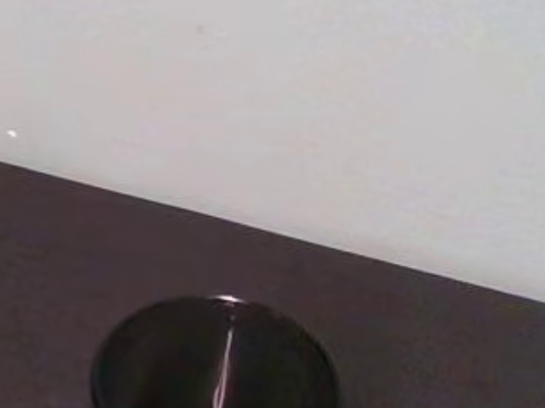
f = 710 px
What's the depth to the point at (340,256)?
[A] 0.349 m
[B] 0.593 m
A
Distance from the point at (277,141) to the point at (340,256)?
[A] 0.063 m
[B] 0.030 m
A
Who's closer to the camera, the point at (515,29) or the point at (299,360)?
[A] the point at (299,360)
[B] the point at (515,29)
A
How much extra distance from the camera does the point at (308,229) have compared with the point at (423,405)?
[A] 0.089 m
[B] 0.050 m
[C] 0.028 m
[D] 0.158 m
A
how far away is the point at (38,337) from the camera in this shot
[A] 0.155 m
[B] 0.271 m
B
